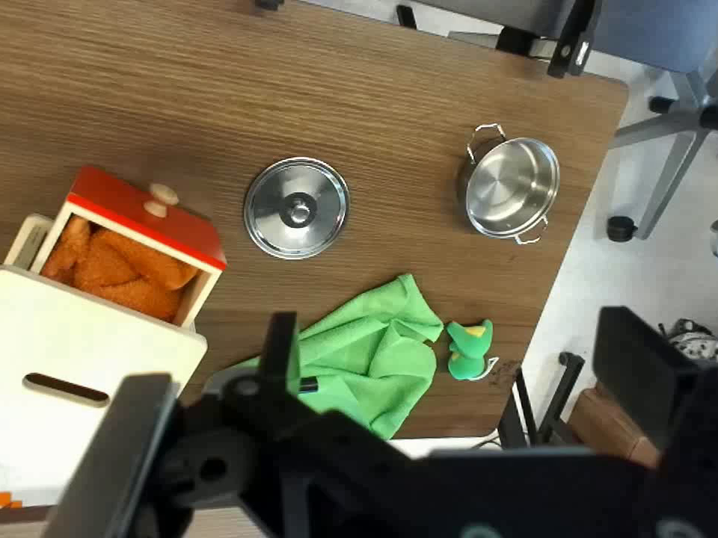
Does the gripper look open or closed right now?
Open
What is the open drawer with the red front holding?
Fuzzy orange-brown material
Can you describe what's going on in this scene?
A brown wood-grain table is seen from above, with a small metal pot, a round metal lid, a crumpled green cloth and a small green toy on it. On the left, a pale wooden box has a red-fronted drawer pulled open. Dark gripper parts show at the bottom, and chair legs and a pale floor are visible beyond the table.
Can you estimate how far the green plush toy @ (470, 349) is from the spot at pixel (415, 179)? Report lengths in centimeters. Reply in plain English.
Straight line: 22.2 cm.
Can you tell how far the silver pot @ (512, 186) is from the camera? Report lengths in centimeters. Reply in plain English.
It's 56.0 cm away.
